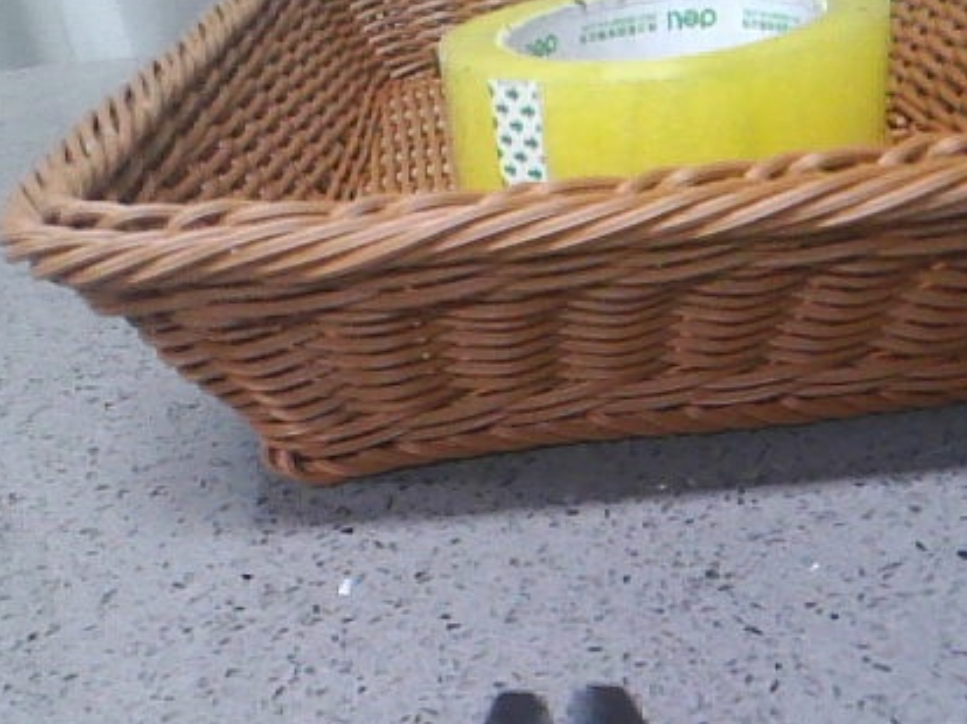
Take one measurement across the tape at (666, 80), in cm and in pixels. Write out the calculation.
Physical size ≈ 10.4 cm
Edge pixels: (444, 97), (888, 57)
Apparent size = √((888 - 444)² + (97 - 57)²) = 446 px
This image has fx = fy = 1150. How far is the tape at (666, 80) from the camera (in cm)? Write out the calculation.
Distance = focal length · physical size / apparent size = 1150 · 10.4 / 446 = 26.8 cm
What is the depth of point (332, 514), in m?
0.239
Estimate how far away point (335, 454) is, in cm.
23.7
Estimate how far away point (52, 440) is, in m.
0.276
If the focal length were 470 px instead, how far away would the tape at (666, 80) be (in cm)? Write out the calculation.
Distance = focal length · physical size / apparent size = 470 · 10.4 / 446 = 11.0 cm
